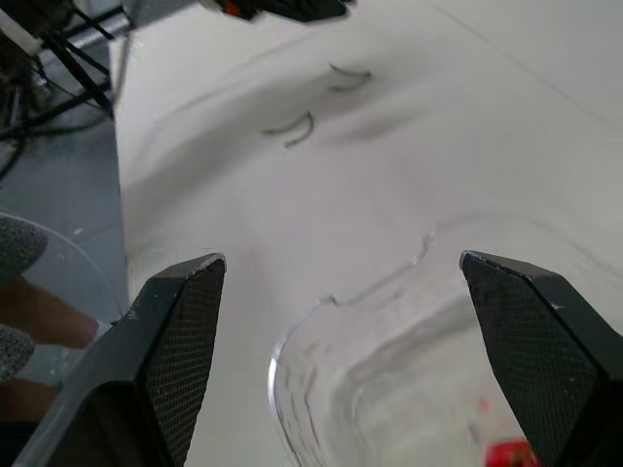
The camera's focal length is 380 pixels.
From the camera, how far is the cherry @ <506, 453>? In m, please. Roughly 0.184 meters.
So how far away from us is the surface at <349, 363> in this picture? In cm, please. Roughly 23.4 centimeters.
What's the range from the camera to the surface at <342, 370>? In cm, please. Roughly 23.3 centimeters.
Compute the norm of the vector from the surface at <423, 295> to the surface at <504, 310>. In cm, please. Roughly 16.7 centimeters.
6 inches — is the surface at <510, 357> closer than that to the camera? Yes.
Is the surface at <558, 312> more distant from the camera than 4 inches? No.
